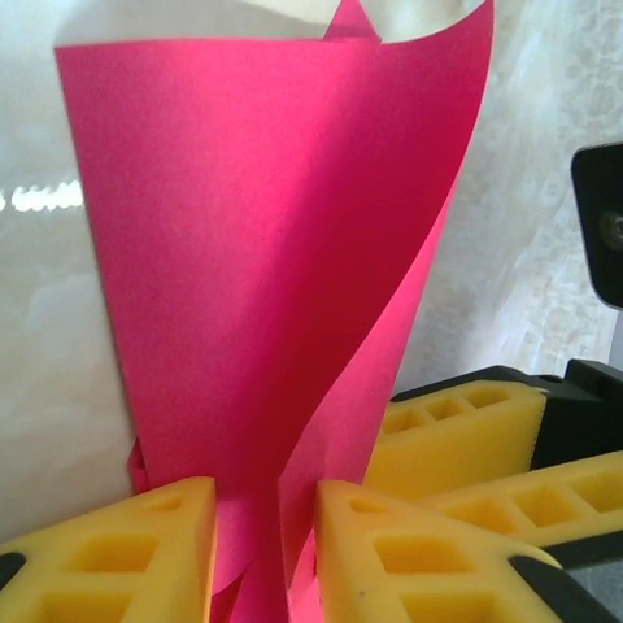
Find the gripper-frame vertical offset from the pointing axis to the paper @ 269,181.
Go 54 mm up.
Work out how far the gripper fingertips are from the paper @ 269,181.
Around 58 mm to the paper @ 269,181.
